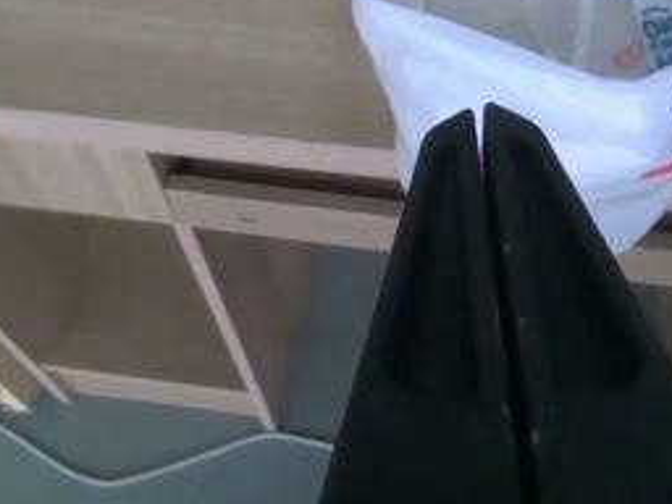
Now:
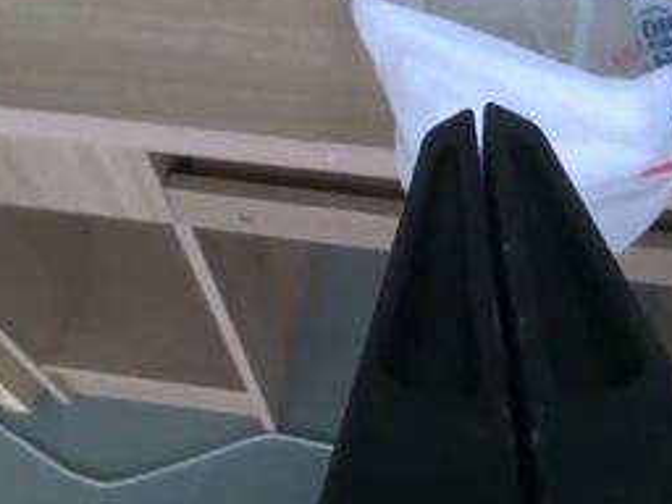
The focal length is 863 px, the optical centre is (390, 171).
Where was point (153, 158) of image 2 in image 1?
[152, 159]
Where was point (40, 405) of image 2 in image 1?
[40, 404]
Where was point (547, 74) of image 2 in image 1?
[548, 75]
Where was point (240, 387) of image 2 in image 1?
[239, 386]
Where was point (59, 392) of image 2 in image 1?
[58, 391]
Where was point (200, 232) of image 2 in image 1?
[200, 232]
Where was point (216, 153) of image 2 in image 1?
[216, 154]
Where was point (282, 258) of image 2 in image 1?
[282, 258]
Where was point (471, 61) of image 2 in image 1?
[471, 62]
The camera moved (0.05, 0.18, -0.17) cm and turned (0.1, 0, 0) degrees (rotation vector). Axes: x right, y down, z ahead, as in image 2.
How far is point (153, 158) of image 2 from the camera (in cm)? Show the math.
In image 1: (152, 159)
Lens distortion: small
Corrected for the turn = (152, 159) rotated by (-0.1, 0, 0) degrees = (152, 161)
Parallax in y = 161 - 158 = 3 px, too small to triangulate
Depth ≈ 55.4 cm
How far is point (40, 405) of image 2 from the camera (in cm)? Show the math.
In image 1: (40, 404)
Lens distortion: small
Corrected for the turn = (40, 404) rotated by (-0.1, 0, 0) degrees = (40, 406)
Parallax in y = 406 - 405 = 1 px, too small to triangulate
Depth ≈ 110.9 cm
